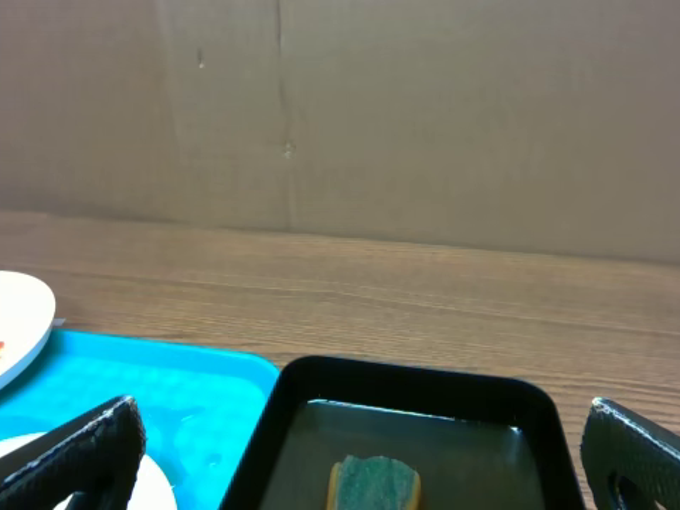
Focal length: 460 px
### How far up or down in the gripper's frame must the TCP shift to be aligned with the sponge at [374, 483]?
down 0.152 metres

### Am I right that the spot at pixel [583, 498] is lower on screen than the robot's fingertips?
yes

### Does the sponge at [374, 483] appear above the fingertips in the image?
no

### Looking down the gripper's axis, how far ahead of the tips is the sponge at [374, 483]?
0.107 metres

